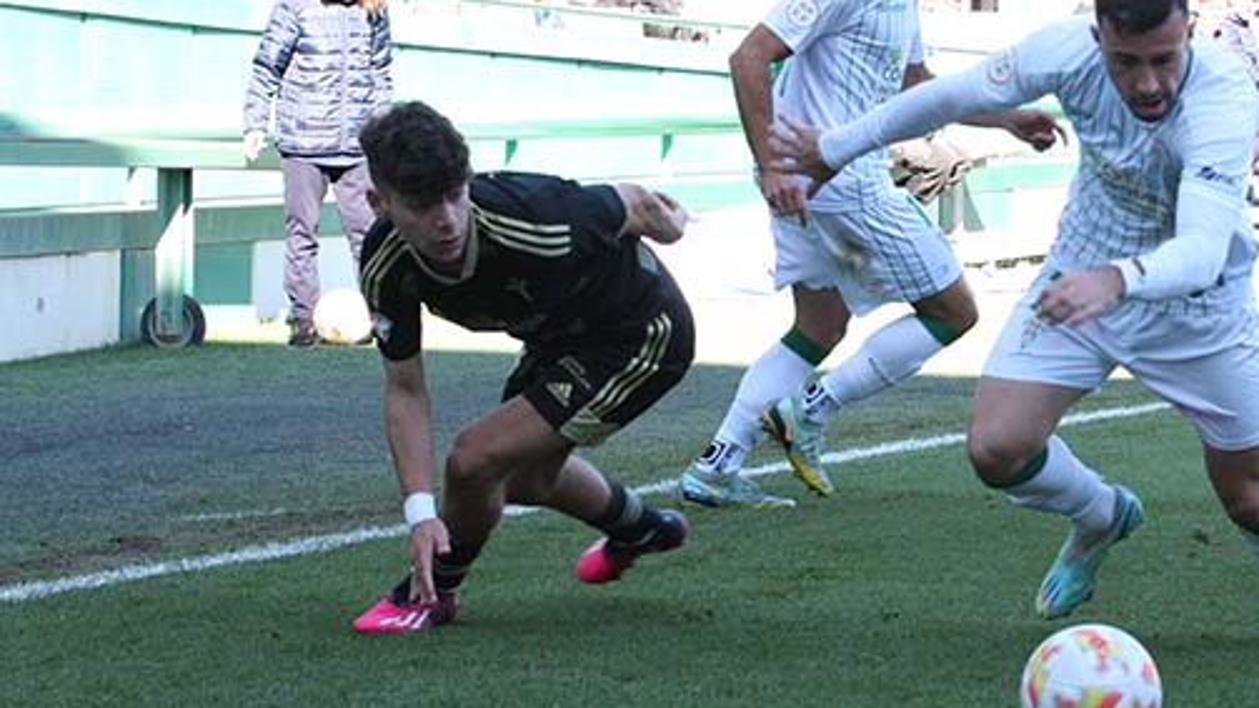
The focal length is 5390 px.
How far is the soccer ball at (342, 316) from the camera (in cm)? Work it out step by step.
Endpoints: (312, 316), (370, 316)
Physical size: about 28.2 cm
Apparent size = 370 - 312 = 58 px
Distance from the camera = focal length * physical size / apparent size = 5390 * 28.2 / 58 = 2620.7 cm
